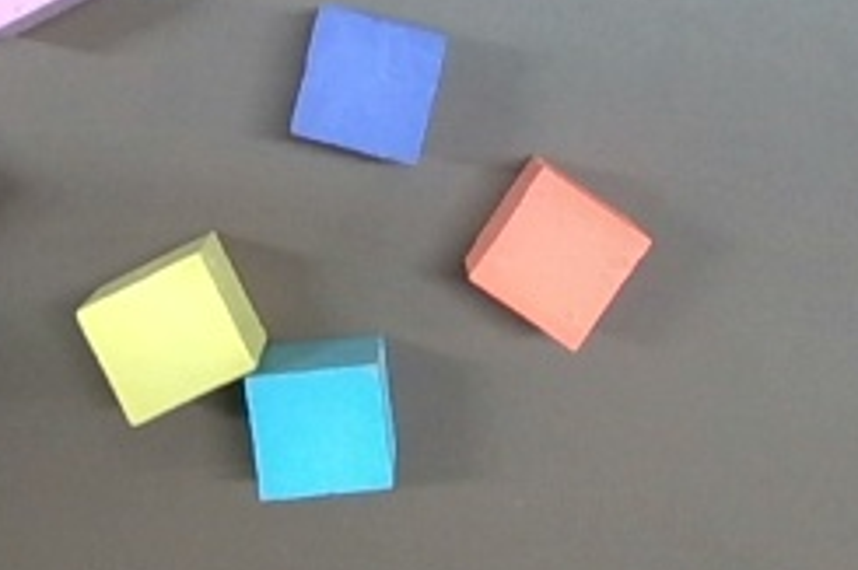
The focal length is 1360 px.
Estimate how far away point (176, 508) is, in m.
0.68
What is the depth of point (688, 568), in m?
0.68
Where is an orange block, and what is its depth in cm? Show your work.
Location: (558, 253)
Edge pixels: (494, 211), (615, 294)
Apparent size = √((615 - 494)² + (294 - 211)²) = 147 px
Physical size ≈ 6.5 cm
Distance from the camera = focal length × physical size / apparent size = 1360 × 6.5 / 147 = 60.1 cm
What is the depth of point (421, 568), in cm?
67.8
